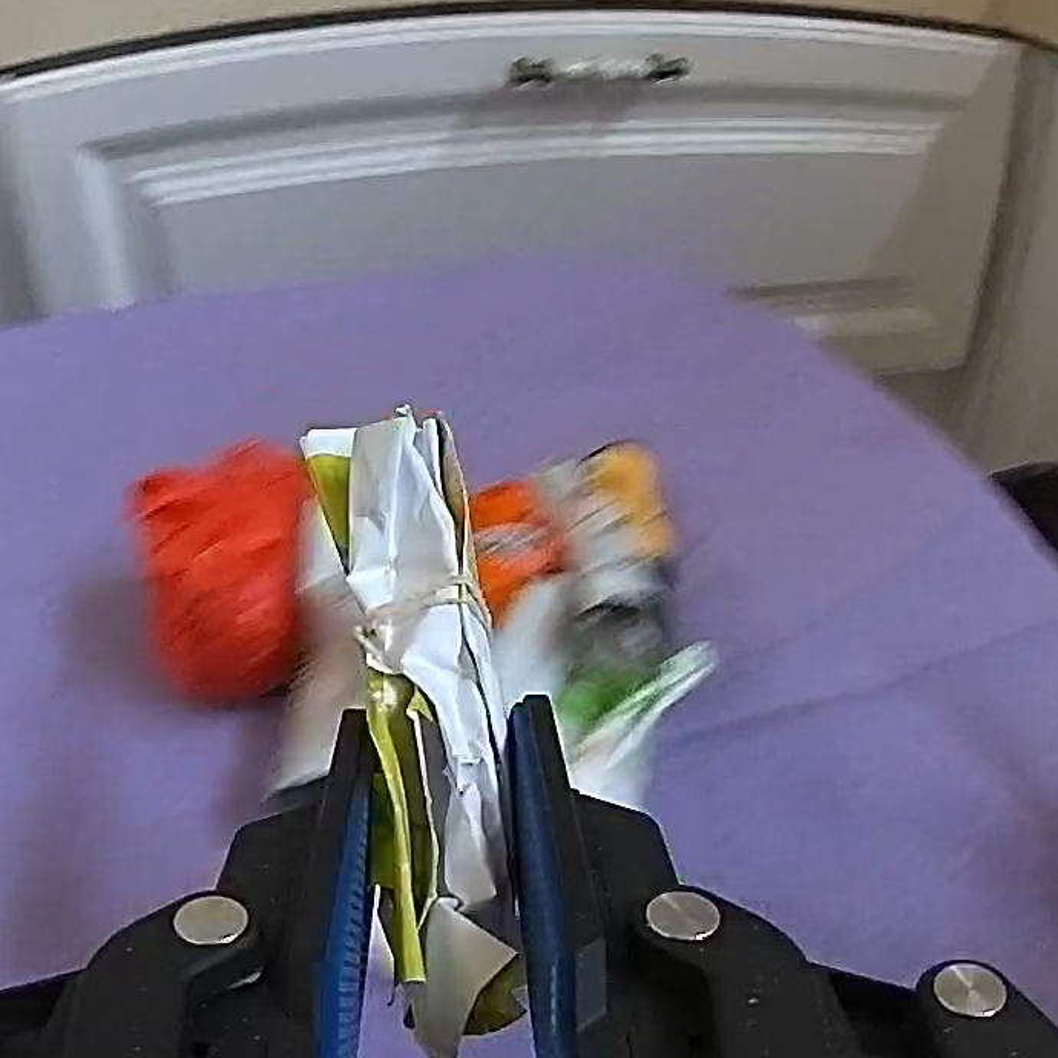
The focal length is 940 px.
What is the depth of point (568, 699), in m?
0.199
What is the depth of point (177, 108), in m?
0.535
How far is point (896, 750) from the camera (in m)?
0.206
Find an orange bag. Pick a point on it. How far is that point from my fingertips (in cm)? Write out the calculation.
Where the fingertips would meet: pixel (440, 751), depth ≈ 13.1 cm
Orange bag: pixel (220, 523), depth ≈ 23.1 cm
Ahead = object depth - fingertip depth = 23.1 - 13.1 = 10.0 cm
Right of the fingertips ≈ -5.5 cm
Down from the fingertips ≈ -3.0 cm
Straight-line distance = sqrt(ahead^2 + right^2 + down^2) = sqrt(10.0^2 + (-5.5)^2 + (-3.0)^2) = 11.8 cm
